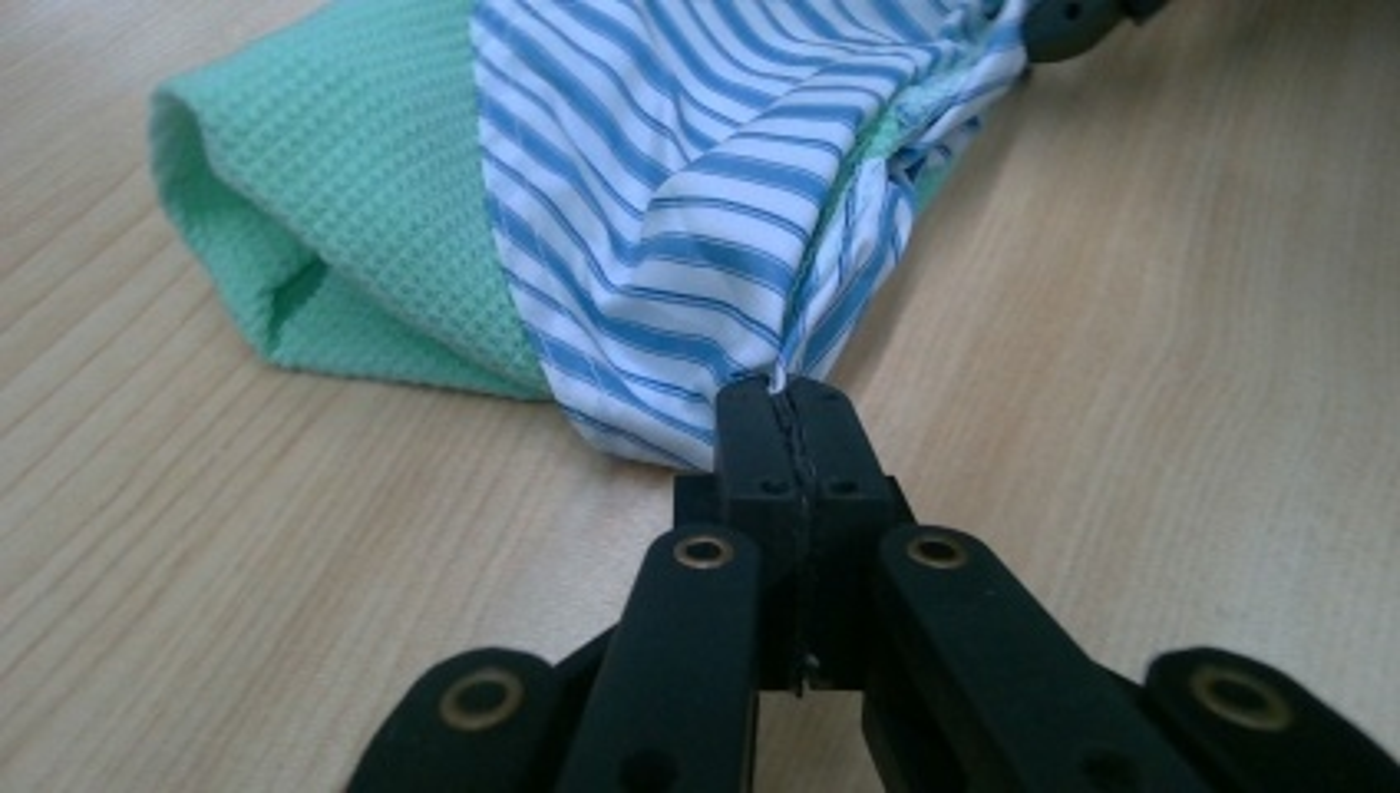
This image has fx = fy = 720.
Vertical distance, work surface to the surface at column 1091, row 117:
0.0 cm.
